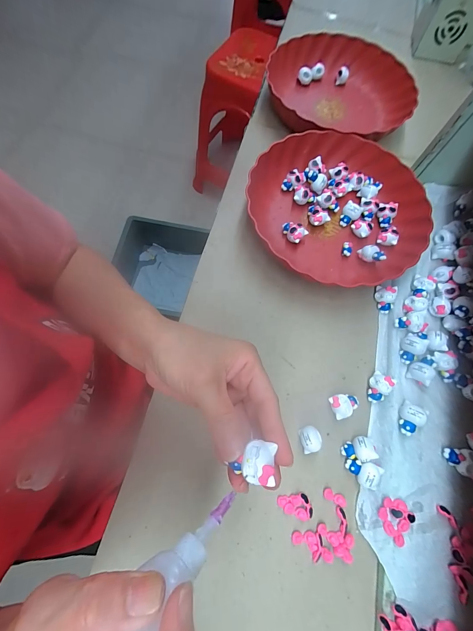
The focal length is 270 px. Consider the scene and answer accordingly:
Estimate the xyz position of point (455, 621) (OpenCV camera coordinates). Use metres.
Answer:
(0.198, 0.276, 0.248)

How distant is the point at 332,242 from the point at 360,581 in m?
0.390

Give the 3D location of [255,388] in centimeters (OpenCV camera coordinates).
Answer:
(1.4, 5.3, 19.9)

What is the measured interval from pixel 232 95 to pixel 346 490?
3.716 ft

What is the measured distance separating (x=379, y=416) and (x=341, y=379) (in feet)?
0.185

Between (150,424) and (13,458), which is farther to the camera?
(150,424)

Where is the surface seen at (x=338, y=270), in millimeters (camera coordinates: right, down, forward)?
(143, -62, 384)

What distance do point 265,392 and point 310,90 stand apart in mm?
577

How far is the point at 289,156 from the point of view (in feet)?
1.366

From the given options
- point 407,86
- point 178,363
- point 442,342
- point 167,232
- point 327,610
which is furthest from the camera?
point 167,232

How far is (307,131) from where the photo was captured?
401mm

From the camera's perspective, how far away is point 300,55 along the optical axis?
0.486 metres

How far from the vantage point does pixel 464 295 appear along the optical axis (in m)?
0.338

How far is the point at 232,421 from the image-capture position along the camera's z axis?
18.5cm

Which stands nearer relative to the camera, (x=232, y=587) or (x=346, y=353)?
(x=232, y=587)

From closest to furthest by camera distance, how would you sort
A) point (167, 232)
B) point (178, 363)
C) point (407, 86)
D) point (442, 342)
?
point (178, 363) → point (442, 342) → point (407, 86) → point (167, 232)

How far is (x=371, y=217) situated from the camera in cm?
40.6

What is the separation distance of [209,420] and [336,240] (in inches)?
12.82

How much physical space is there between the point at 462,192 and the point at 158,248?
1006mm

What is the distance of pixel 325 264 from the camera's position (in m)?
0.387

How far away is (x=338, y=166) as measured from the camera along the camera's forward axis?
0.420 metres

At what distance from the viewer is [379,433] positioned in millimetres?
312
